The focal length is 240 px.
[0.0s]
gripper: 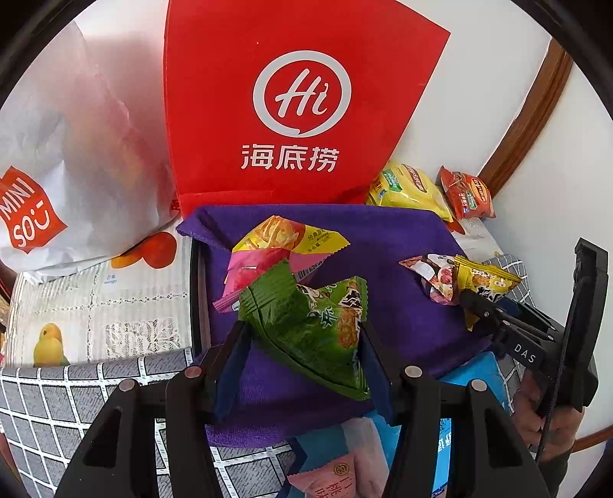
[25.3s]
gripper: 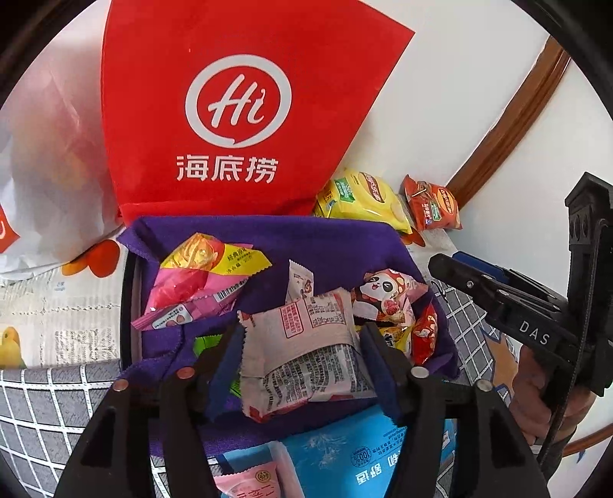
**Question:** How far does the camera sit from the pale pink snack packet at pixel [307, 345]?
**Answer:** About 11.3 centimeters.

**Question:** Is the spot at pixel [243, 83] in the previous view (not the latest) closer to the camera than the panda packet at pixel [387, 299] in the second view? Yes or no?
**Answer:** Yes.

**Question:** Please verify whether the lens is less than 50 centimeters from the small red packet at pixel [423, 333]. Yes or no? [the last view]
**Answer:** Yes.

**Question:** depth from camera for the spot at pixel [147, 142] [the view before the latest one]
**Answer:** About 17.8 centimeters.

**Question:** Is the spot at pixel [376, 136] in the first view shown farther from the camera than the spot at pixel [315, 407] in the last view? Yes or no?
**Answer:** Yes.

